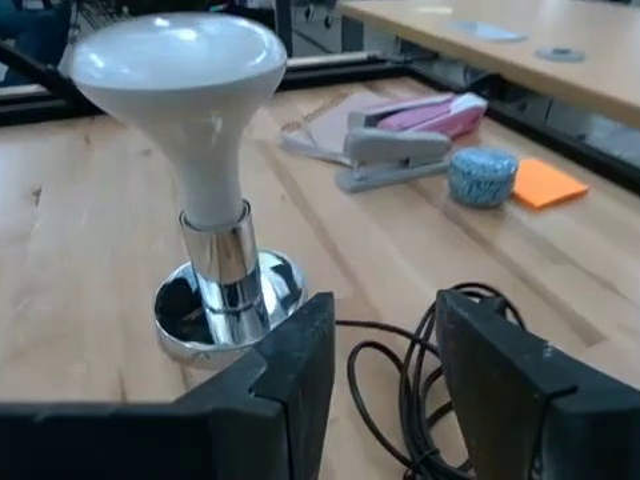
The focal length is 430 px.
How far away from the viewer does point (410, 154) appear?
0.426 m

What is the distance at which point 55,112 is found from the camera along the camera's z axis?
0.589 meters

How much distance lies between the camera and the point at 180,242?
36.5 centimetres

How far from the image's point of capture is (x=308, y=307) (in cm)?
9.4

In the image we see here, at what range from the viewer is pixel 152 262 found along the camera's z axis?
345 millimetres

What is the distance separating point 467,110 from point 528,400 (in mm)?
502

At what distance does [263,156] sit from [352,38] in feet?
5.782

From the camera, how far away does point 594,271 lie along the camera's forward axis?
1.036ft

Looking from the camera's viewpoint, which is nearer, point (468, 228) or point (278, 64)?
point (278, 64)

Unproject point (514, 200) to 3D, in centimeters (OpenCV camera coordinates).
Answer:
(18.4, -3.7, 40.0)

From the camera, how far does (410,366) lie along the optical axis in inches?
9.86

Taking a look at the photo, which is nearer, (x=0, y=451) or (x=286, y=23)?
(x=0, y=451)

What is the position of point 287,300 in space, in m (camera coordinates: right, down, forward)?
(-0.020, 0.039, 0.283)

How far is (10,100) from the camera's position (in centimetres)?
59.6

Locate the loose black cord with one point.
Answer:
(420,350)

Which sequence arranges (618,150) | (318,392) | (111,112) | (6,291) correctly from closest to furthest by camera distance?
(318,392) < (111,112) < (6,291) < (618,150)

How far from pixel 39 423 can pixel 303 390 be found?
37mm

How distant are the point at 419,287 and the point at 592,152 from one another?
0.293 m
